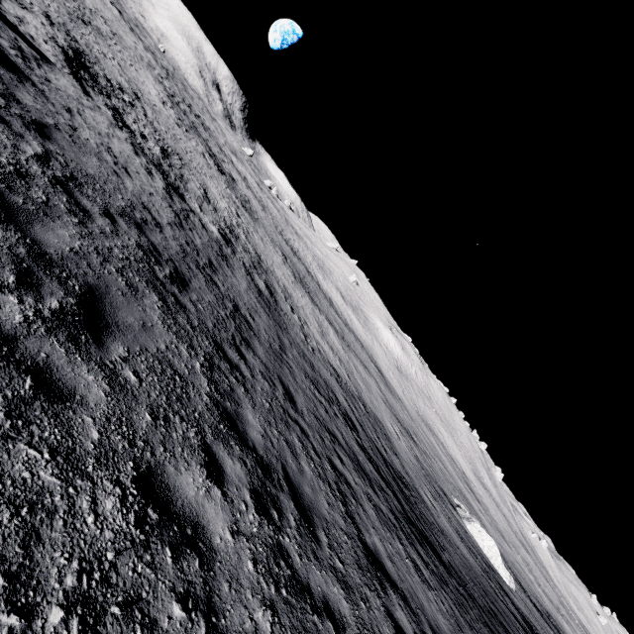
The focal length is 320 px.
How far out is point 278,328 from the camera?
47.7 ft

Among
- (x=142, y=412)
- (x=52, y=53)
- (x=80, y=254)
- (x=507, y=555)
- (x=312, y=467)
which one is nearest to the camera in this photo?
(x=142, y=412)

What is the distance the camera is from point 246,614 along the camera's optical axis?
9.24ft

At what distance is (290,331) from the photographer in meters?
16.7

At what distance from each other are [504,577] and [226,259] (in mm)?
29746

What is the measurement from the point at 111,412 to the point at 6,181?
3778mm

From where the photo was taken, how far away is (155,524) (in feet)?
8.75

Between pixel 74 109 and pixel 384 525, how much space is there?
15.6m

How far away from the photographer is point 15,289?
10.3ft

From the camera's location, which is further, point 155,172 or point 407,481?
point 407,481

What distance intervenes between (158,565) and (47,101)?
11642 millimetres

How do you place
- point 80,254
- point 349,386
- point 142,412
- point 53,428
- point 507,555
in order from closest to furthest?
point 53,428 < point 142,412 < point 80,254 < point 349,386 < point 507,555

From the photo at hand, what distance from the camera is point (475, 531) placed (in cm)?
2527

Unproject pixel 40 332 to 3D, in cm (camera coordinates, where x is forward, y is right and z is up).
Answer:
(304, -265, -15)

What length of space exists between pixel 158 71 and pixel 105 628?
61.9 meters

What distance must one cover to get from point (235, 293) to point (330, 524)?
8595 mm

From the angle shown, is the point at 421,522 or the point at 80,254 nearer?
the point at 80,254

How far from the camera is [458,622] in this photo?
7.77 metres

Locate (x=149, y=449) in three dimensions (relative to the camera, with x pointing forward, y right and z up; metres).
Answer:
(3.19, -1.69, -1.33)

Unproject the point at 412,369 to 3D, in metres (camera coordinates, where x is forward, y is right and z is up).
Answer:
(75.81, 22.86, -12.44)

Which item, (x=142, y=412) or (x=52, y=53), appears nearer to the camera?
(x=142, y=412)

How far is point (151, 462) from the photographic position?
122 inches

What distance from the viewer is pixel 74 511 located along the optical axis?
2213 mm
